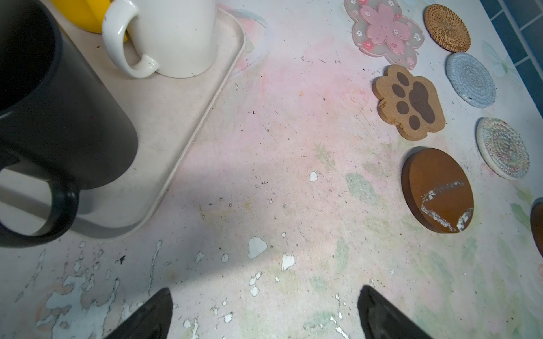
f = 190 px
Fill the blank with left or right so the sentence is correct for the camera view: 'The gripper is not to the ___ of the black mug.'
1) left
2) right
1
Which side of the frame, right or left, is free of the paw-print coaster at (410, 106)?
1) right
2) left
2
